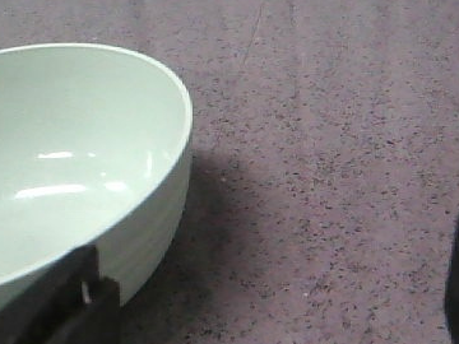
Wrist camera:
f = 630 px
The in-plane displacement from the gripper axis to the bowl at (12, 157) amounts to 6.4 inches to the left and 3.6 inches down.
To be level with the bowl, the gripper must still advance 10.2 inches.
